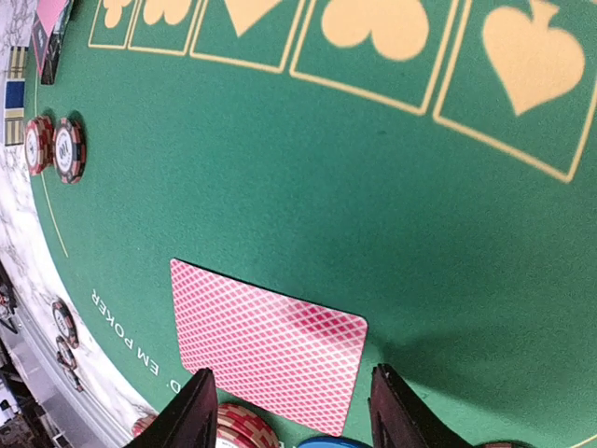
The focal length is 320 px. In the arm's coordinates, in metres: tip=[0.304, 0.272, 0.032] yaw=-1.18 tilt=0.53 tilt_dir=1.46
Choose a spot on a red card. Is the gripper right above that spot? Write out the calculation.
Red card: at (284, 354)
Going straight down, the gripper lands at: (317, 355)
Error right in the image ≈ -0.013 m
Error up in the image ≈ -0.003 m
Image right, in the arm's axes = (cos(yaw), sin(yaw)) = (cos(-1.18), sin(-1.18)) = (0.381, -0.925)
Image up, in the arm's axes = (-sin(yaw), cos(yaw)) = (0.925, 0.381)
Move = error right × image right + error up × image up = -0.013 × (0.381, -0.925) + (-0.003) × (0.925, 0.381) = (-0.008, 0.011) m
New position = tip + move = (0.304, 0.272) + (-0.008, 0.011) = (0.296, 0.283) m
Length of the move = √((-0.008)² + 0.011²) = 0.014 m
Lined up (within 0.02 m)? 0.014 < 0.02, so yes
